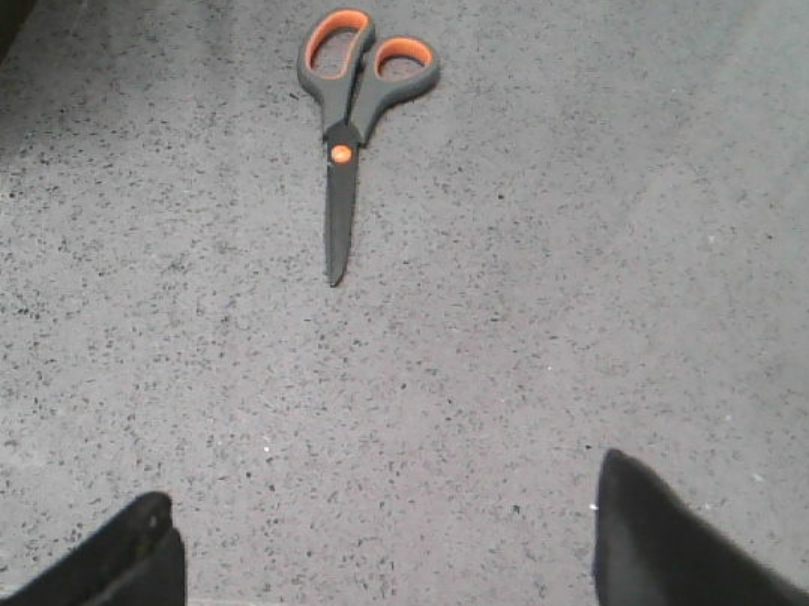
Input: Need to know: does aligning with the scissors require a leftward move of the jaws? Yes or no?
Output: yes
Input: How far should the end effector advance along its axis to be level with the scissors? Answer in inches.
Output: 12.9
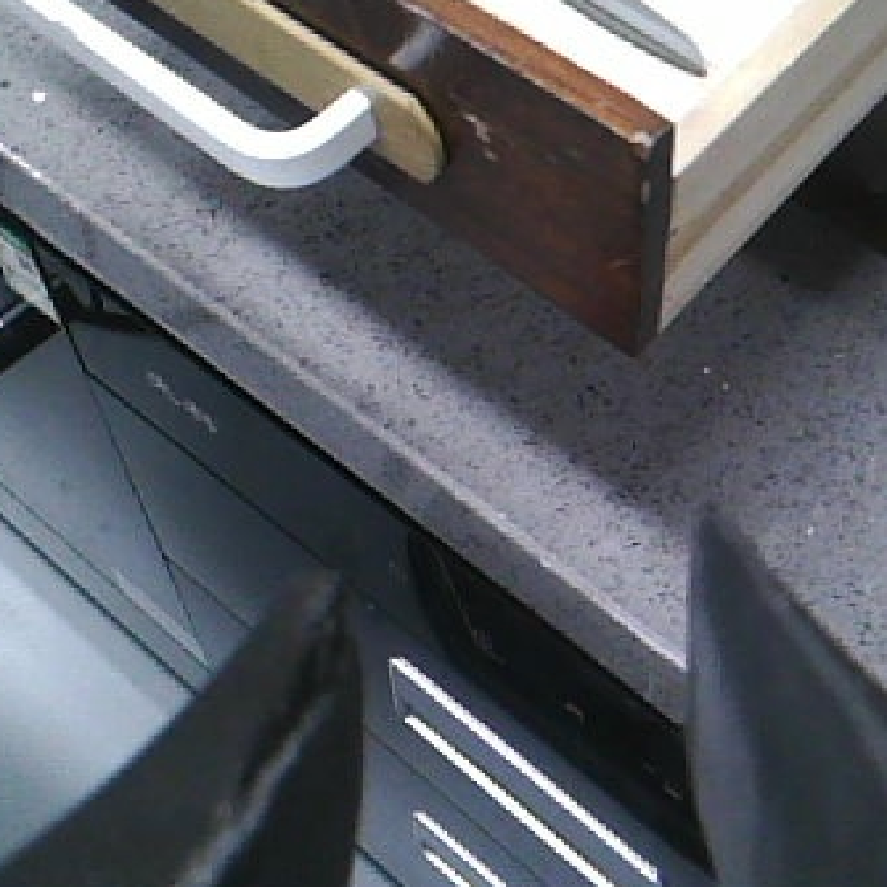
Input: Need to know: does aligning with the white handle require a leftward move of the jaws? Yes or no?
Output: yes
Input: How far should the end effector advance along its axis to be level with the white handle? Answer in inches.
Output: 7.7
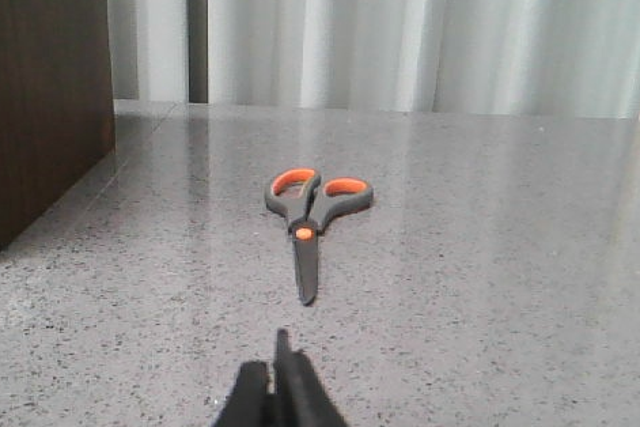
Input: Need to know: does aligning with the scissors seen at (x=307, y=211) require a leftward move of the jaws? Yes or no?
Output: no
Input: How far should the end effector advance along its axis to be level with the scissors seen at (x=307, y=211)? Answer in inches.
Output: 13.5
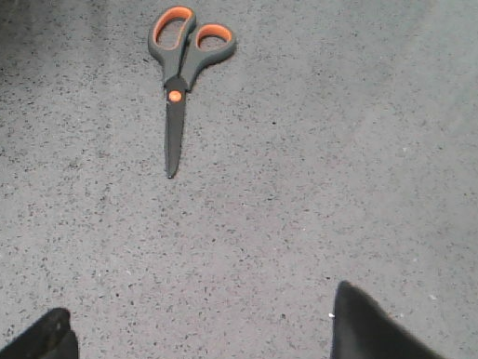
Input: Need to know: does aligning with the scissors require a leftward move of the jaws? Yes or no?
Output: yes
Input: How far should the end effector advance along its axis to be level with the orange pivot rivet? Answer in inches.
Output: 11.4
